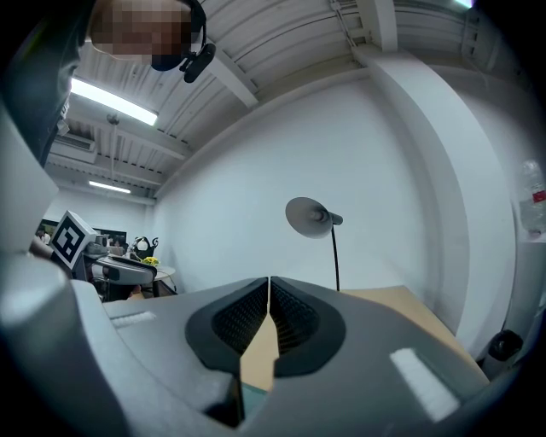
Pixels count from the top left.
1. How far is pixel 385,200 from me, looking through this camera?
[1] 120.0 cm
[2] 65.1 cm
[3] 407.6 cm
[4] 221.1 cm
[2] 65.1 cm
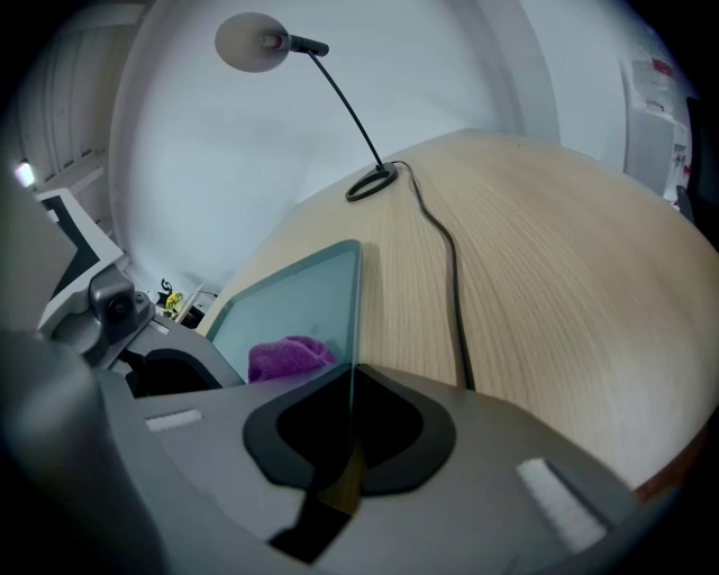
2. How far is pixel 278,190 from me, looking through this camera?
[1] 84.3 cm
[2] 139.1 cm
[1] 84.3 cm
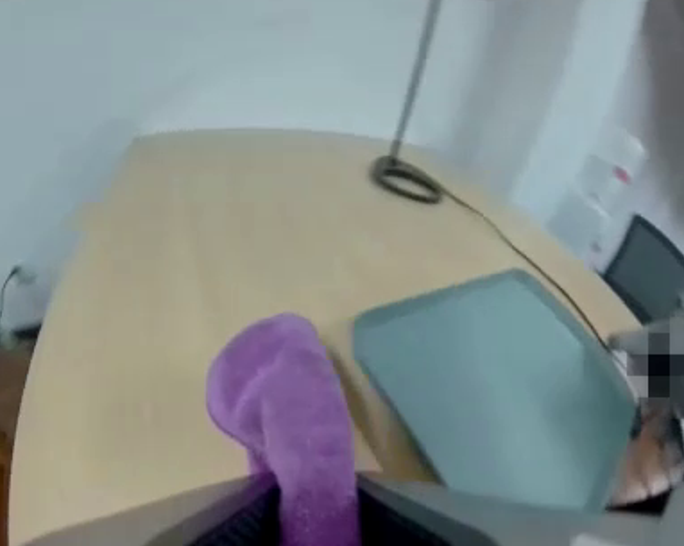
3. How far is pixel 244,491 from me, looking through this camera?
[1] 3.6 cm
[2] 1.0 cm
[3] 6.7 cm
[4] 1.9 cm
[3] 6.7 cm
